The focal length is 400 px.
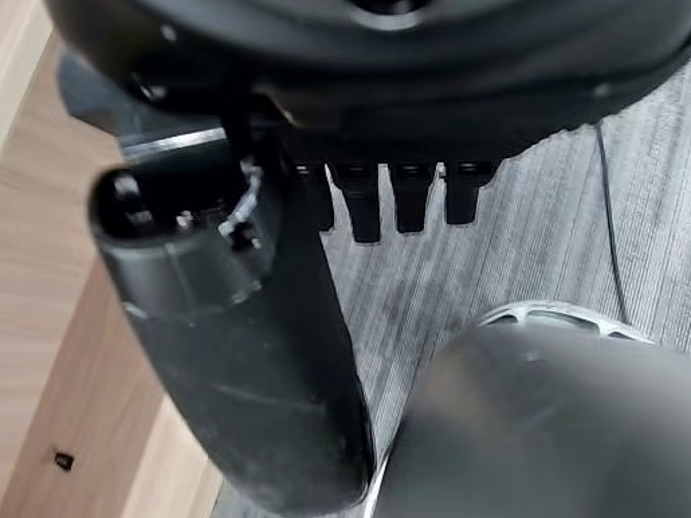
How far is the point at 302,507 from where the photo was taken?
3.47 inches

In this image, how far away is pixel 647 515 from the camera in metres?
0.053

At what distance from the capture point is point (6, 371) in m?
0.535

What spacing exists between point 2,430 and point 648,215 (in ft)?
2.851

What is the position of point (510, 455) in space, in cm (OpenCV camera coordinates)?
(4.0, 4.8, 9.5)

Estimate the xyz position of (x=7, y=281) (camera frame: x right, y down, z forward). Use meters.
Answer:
(-0.400, 0.027, 0.505)

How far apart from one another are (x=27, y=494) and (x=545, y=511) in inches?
28.92

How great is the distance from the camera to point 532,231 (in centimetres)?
50.1

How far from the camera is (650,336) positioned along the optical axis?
438 mm

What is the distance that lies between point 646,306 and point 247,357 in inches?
20.80

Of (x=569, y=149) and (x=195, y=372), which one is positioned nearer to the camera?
(x=195, y=372)

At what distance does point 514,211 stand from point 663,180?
0.173 m

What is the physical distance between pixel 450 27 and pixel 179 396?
0.066 m

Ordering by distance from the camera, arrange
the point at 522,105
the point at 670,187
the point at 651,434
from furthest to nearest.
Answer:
the point at 670,187, the point at 651,434, the point at 522,105

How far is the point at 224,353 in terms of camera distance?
63mm

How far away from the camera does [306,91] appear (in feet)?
0.162

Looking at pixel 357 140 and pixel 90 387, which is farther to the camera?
pixel 90 387

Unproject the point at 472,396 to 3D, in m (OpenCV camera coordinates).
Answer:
(0.038, 0.041, 0.116)

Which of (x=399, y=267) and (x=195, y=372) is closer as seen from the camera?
(x=195, y=372)

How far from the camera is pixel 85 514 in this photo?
0.533m

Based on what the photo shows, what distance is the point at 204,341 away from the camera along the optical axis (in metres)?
0.062

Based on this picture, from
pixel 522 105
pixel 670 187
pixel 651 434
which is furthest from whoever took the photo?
pixel 670 187

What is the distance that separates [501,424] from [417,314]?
1.405 feet
